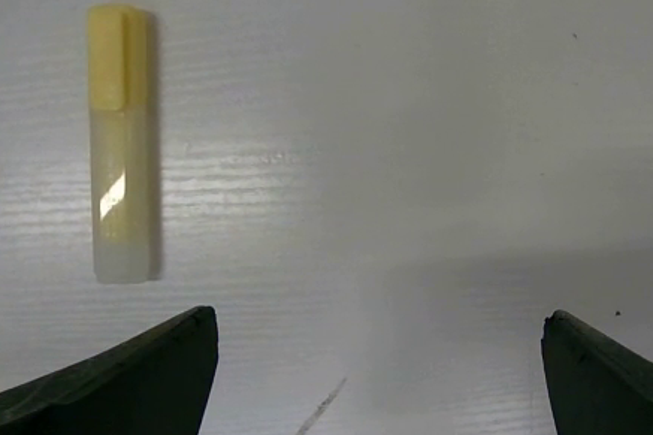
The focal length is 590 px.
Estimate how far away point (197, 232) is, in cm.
26.2
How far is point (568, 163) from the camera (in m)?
0.255
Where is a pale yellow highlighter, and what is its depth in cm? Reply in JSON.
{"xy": [120, 162], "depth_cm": 24.7}
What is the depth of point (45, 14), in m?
0.254
